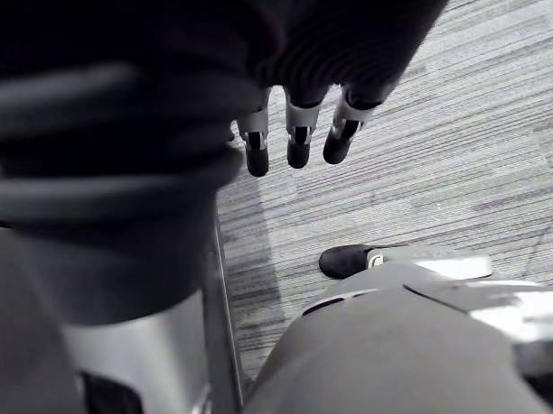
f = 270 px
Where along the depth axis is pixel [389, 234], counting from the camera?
0.575 meters
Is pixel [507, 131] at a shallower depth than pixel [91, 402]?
nope
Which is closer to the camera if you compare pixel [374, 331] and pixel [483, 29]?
pixel [374, 331]
